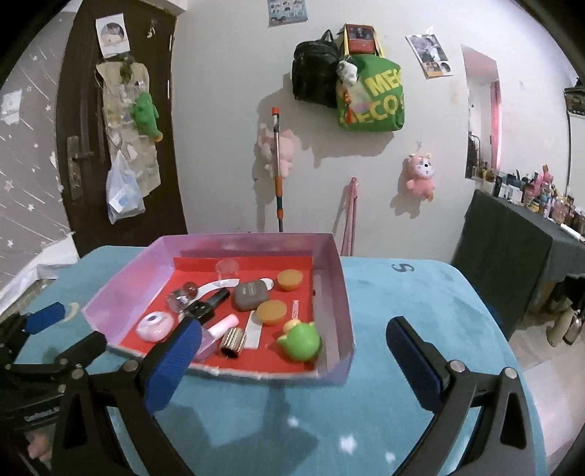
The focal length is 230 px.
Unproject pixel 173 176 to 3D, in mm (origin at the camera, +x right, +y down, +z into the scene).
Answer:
(-750, -481, 1197)

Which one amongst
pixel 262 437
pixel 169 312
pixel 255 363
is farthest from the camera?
pixel 169 312

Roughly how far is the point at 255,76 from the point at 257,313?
1.201 meters

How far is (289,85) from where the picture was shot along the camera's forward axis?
0.918 m

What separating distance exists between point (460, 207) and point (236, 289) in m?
1.366

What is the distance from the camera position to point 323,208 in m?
1.225

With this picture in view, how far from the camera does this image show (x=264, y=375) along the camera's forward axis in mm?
172

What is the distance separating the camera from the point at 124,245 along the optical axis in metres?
0.858

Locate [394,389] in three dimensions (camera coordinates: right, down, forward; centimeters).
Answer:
(10.3, 13.7, 18.1)

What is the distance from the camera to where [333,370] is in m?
0.170

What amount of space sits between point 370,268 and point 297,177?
900 mm

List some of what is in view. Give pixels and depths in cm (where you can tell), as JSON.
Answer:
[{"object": "dark door", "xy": [87, 153]}, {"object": "box", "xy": [329, 293]}, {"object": "dark table", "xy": [512, 249]}, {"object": "frog toy", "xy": [301, 342], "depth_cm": 21.3}]

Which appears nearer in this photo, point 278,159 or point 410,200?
point 278,159

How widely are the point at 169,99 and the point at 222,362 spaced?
1.472 m

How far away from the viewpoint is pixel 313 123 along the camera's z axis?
100.4 cm

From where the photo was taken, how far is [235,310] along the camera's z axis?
0.302 meters

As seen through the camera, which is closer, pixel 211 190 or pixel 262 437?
pixel 262 437

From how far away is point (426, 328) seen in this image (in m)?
0.247
